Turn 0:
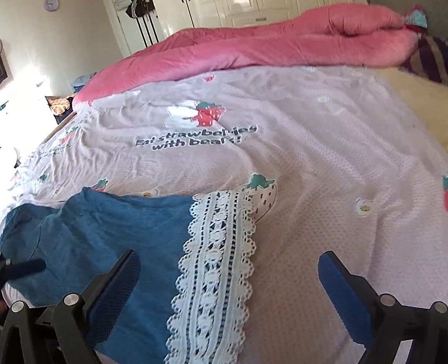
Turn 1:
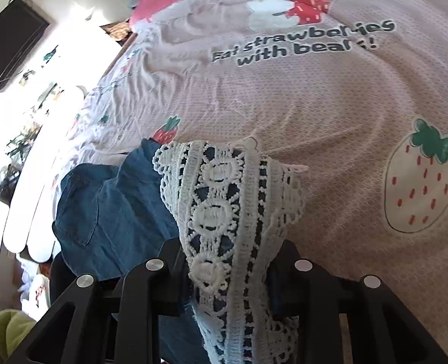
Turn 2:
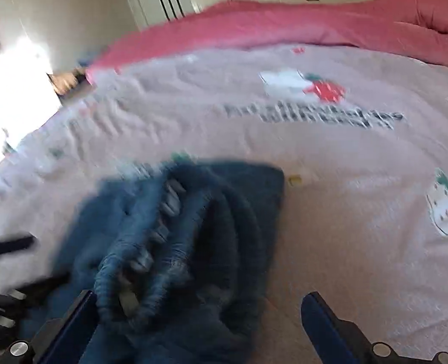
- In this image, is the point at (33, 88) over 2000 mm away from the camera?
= No.
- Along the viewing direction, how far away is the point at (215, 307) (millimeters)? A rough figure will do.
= 118
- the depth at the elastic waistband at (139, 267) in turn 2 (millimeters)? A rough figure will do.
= 114
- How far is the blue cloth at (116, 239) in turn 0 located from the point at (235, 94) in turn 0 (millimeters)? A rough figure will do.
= 408
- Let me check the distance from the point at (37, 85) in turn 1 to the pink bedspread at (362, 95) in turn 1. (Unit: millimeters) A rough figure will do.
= 1905
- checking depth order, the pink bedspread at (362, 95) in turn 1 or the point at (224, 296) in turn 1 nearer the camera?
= point at (224, 296) in turn 1
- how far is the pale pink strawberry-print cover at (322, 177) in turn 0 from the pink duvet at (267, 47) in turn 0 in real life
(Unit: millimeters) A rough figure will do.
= 572
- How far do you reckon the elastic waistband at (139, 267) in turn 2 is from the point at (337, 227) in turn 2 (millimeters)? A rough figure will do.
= 140
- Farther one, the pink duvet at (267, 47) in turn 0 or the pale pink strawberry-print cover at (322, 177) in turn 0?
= pink duvet
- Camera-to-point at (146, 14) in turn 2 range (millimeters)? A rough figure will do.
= 2884
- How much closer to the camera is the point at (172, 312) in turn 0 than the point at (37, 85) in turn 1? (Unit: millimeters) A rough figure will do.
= 1009
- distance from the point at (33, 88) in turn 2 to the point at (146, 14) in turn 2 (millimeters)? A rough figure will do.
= 2253
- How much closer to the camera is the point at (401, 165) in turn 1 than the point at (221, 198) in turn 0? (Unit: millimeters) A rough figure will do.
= 104
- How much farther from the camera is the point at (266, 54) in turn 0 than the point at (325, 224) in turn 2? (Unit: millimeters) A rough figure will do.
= 440
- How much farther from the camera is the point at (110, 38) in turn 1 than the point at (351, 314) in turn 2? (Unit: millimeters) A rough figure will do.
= 1312
